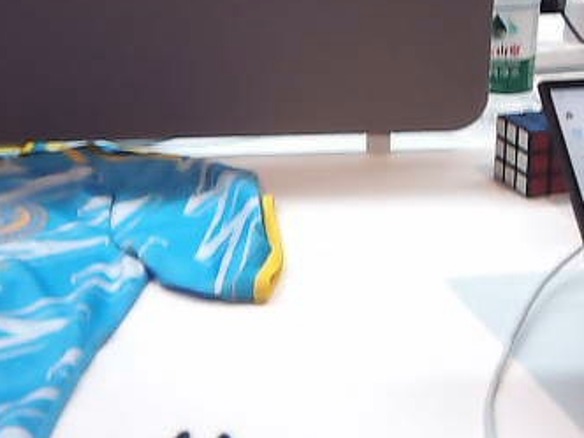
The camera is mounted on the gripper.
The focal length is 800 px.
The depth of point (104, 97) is 73.5 centimeters.
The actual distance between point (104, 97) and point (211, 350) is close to 34.8 centimeters.
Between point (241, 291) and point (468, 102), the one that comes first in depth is point (241, 291).
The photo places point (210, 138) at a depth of 76.0 centimeters.
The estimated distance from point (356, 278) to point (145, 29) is 31.7 centimeters.
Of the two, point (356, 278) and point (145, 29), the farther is point (145, 29).
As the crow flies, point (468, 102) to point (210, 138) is 25.0 centimeters.
